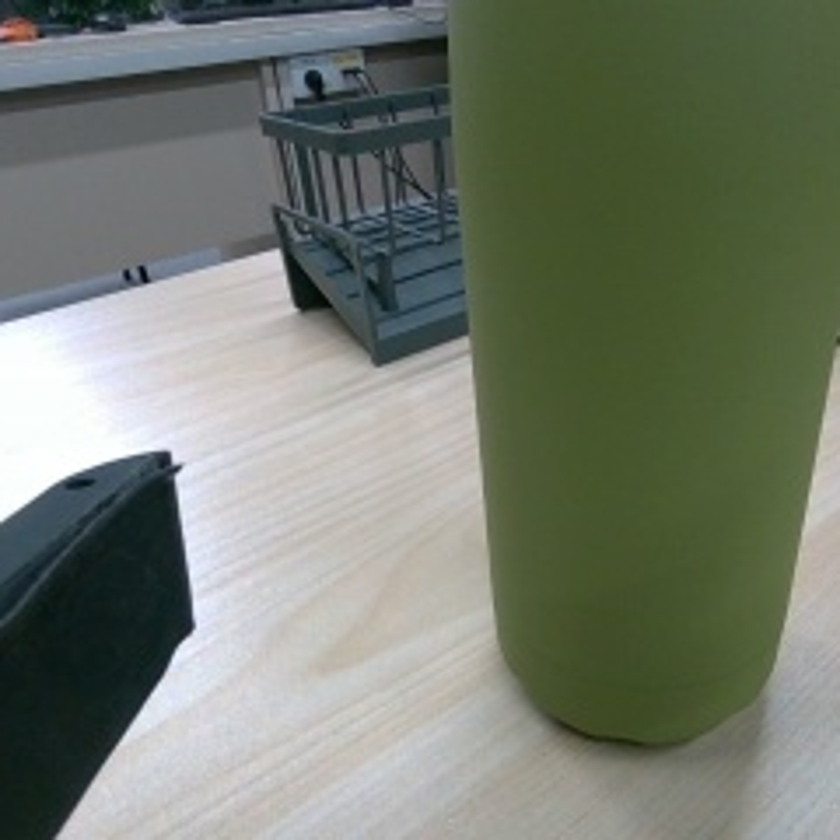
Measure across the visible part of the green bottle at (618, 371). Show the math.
True span: about 6.3 cm
Edges: (474, 371), (827, 371)
Span in the image = 827 - 474 = 353 px
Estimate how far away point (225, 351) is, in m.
0.381
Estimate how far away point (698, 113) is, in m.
0.102
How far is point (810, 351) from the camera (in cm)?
12.8
